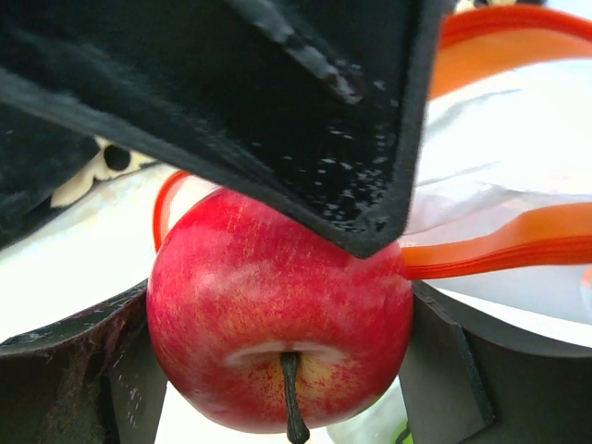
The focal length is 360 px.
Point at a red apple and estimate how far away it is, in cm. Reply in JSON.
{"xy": [247, 289], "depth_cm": 8.0}
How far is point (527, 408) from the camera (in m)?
0.06
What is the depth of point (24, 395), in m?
0.06
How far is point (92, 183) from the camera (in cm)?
38.5
